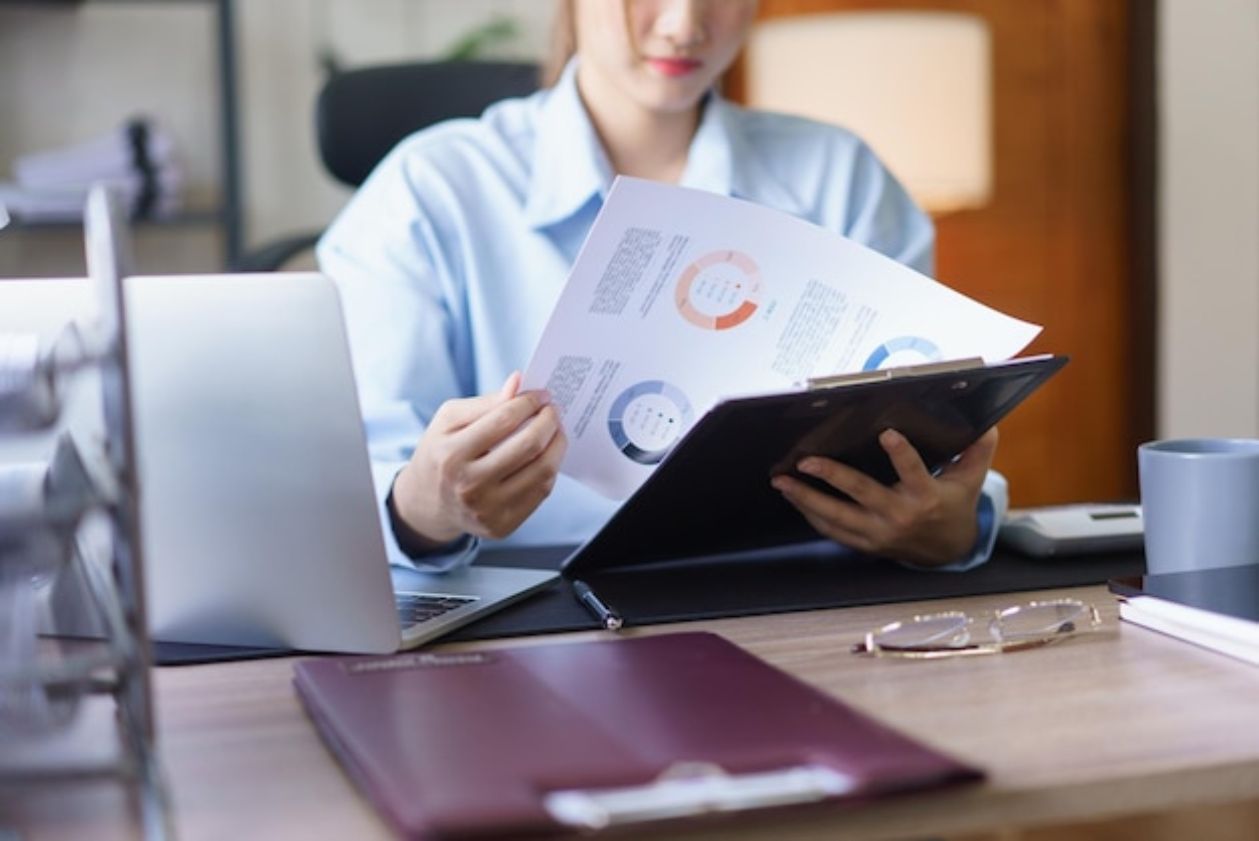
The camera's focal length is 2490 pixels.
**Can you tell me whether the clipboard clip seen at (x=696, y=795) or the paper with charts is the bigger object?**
paper with charts

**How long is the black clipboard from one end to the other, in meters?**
0.29

